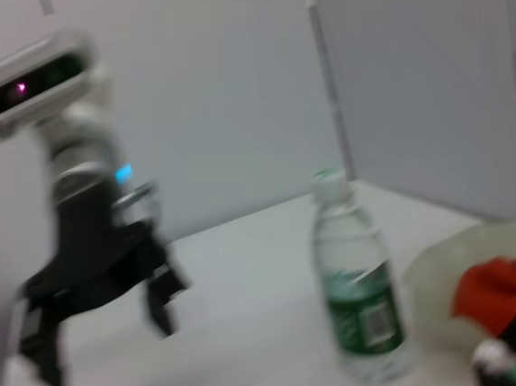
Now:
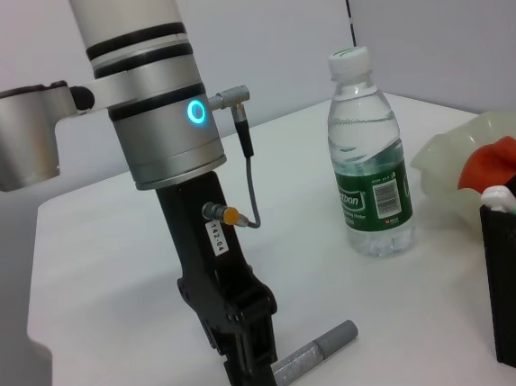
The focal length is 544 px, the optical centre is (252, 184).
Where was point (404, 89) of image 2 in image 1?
[396, 186]
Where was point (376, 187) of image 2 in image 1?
[367, 311]
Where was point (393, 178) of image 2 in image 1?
[383, 301]
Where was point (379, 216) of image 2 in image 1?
[372, 340]
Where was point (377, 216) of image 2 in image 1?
[370, 340]
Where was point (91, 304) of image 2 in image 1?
out of view
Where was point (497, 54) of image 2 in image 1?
[486, 159]
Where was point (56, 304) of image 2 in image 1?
out of view
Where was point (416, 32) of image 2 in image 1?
[405, 133]
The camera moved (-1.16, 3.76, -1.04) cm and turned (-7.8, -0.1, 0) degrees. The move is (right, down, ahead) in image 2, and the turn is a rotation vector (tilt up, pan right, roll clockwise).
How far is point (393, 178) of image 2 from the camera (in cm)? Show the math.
In image 1: (383, 301)
Lens distortion: small
Corrected for the turn = (383, 301) rotated by (7.8, 0.1, 0) degrees = (381, 225)
Disparity in y = 225 - 178 = 47 px
Pixels from centre = 225 - 184 = 41 px
Depth = (focal length × move down - pixels from centre × move ahead) / disparity = (544 × 3.76 - 41 × (-1.04)) / 47 = (2045.44 - (-42.64)) / 47 = 2088.08 / 47 = 44.4 cm
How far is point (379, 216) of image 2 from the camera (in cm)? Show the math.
In image 1: (372, 340)
Lens distortion: small
Corrected for the turn = (372, 340) rotated by (7.8, 0.1, 0) degrees = (370, 262)
Disparity in y = 262 - 216 = 46 px
Pixels from centre = 262 - 184 = 78 px
Depth = (focal length × move down - pixels from centre × move ahead) / disparity = (544 × 3.76 - 78 × (-1.04)) / 46 = (2045.44 - (-81.12)) / 46 = 2126.56 / 46 = 46.2 cm
